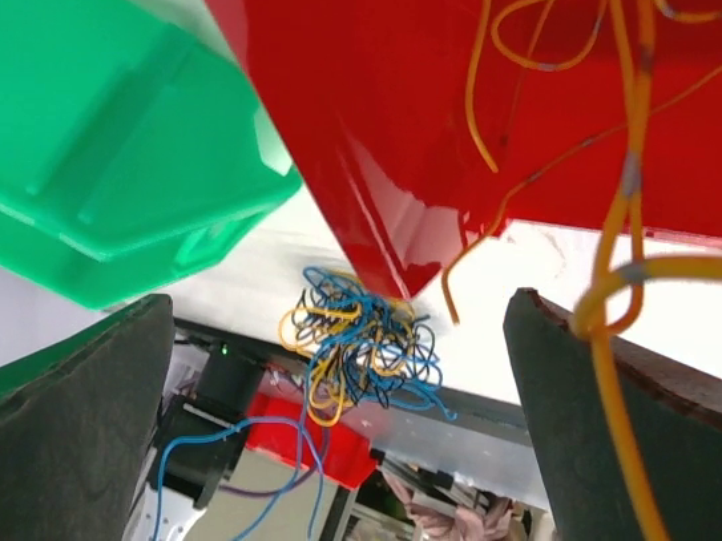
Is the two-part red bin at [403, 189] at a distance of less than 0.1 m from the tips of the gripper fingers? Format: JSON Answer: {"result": true}
